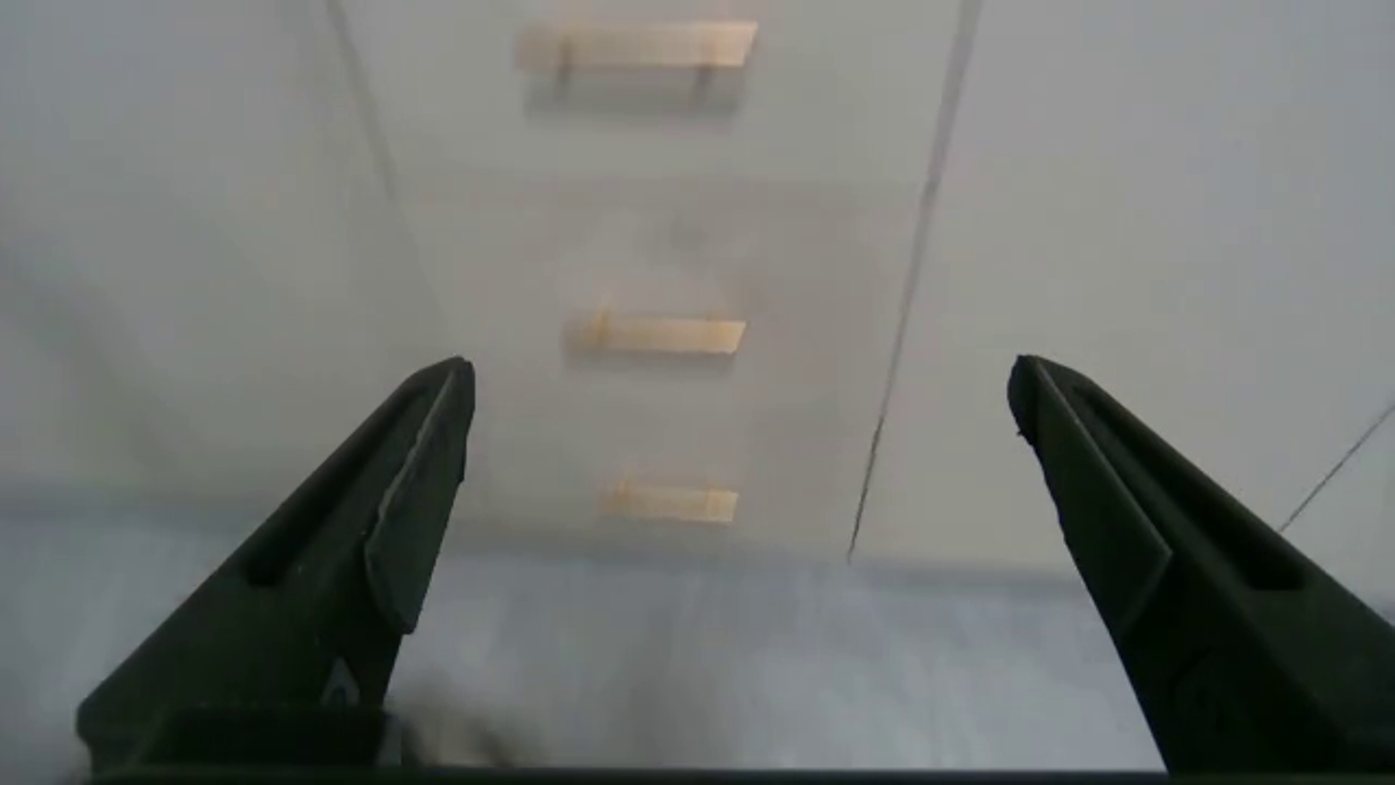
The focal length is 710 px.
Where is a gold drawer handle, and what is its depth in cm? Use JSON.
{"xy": [700, 504], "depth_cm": 81.4}
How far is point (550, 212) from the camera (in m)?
0.554
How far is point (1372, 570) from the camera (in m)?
0.774
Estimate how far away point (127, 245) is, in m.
0.637
